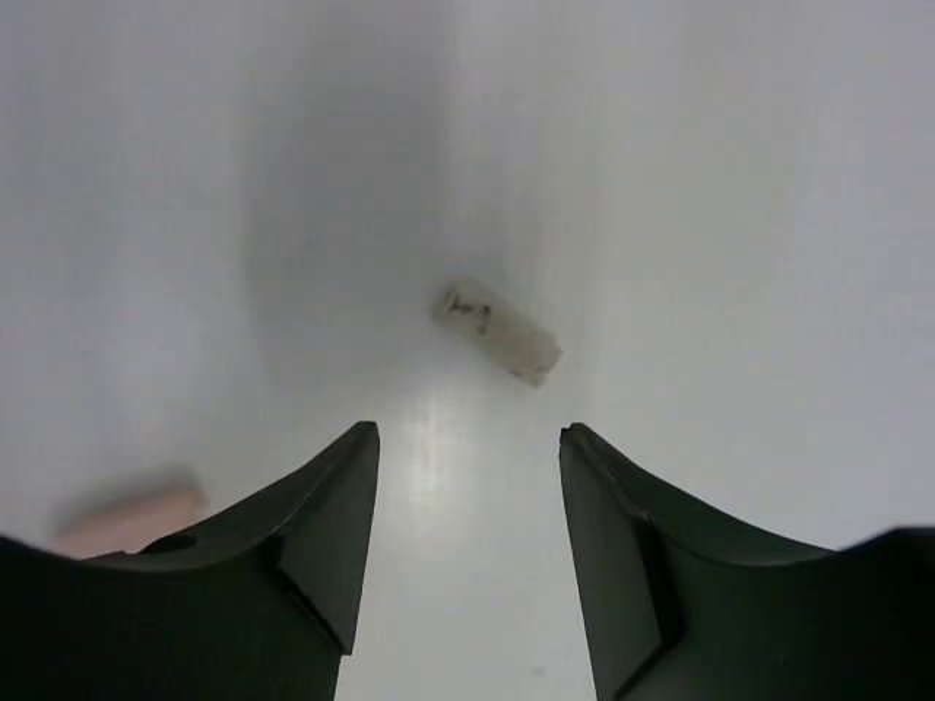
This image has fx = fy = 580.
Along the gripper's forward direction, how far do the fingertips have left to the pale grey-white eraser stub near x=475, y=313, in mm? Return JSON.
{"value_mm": 88}
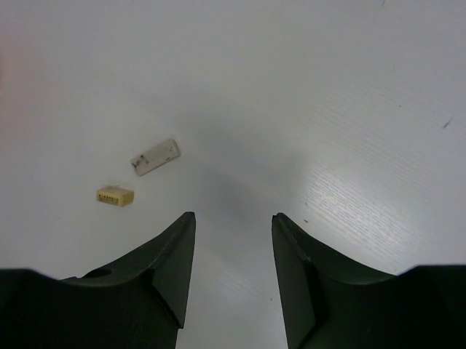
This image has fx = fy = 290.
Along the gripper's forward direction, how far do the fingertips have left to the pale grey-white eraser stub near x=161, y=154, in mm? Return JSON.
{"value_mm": 141}
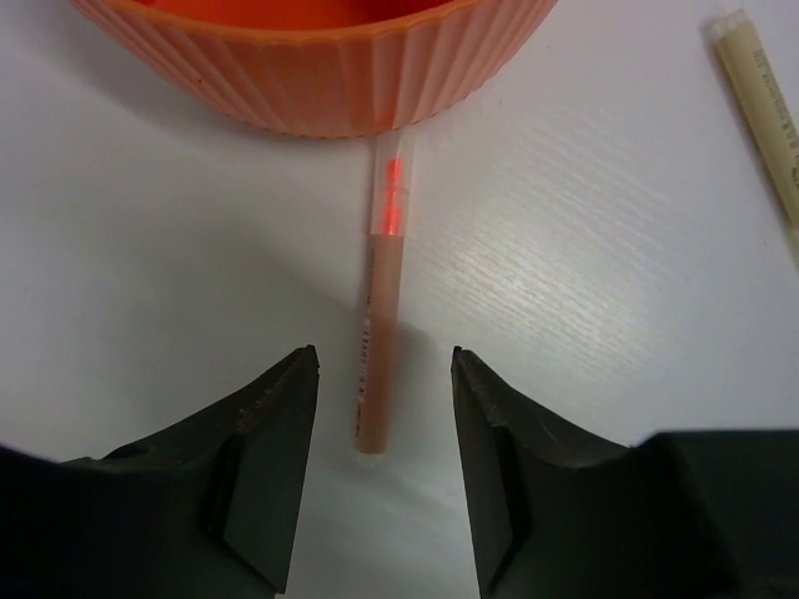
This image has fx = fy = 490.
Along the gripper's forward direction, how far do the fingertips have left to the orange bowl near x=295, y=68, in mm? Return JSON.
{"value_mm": 17}
